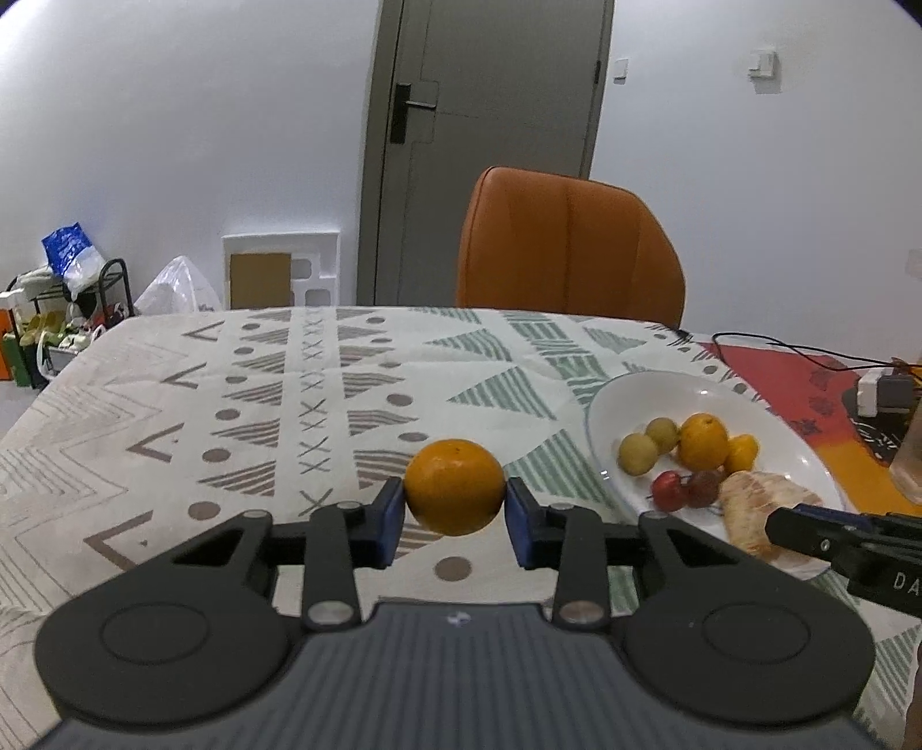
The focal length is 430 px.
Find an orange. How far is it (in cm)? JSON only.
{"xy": [453, 483], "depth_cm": 13.0}
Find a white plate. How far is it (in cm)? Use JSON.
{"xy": [626, 404], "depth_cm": 29.0}
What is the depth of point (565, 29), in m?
1.20
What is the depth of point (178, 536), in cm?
17.4
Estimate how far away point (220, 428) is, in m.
0.25
